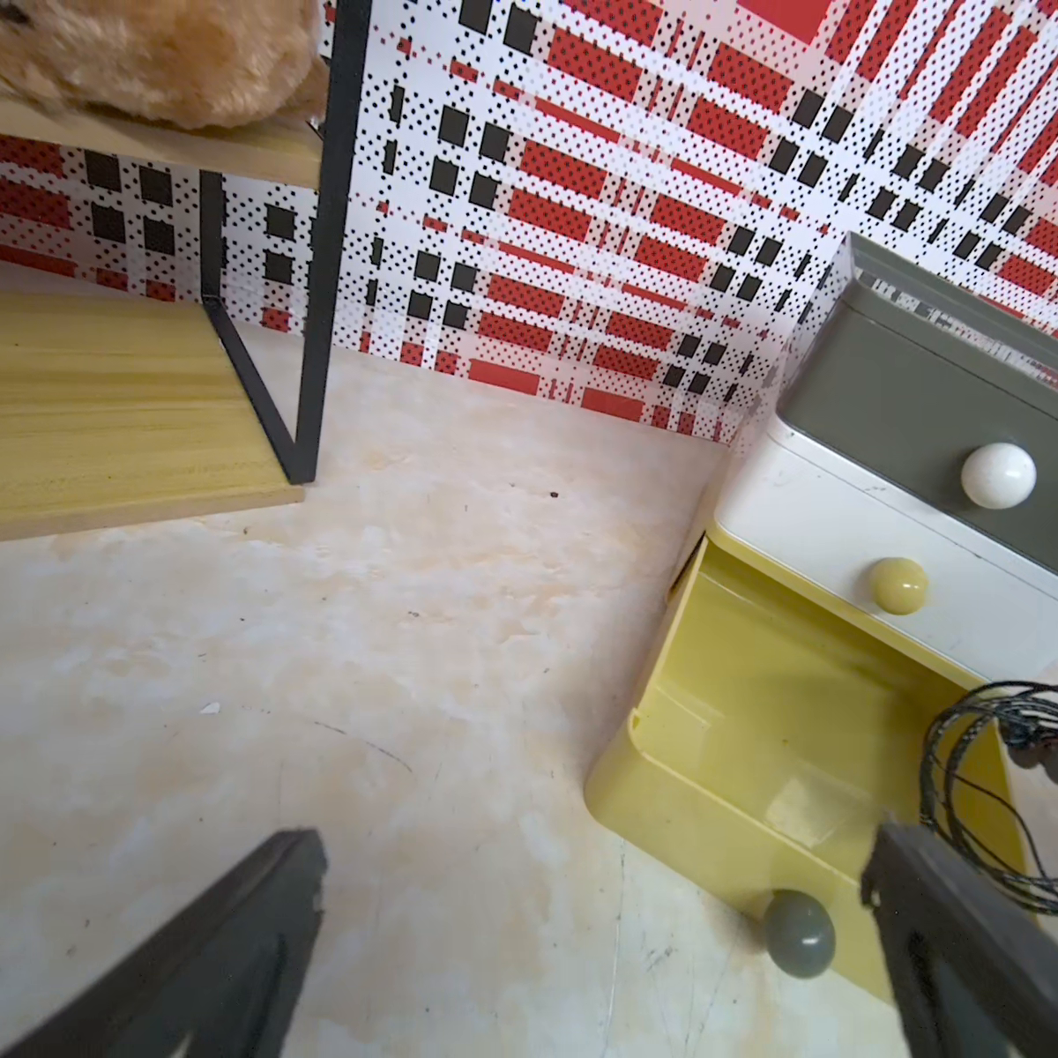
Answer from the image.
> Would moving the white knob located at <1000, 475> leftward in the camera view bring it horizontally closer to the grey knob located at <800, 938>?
Yes.
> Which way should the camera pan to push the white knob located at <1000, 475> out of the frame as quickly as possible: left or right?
Left.
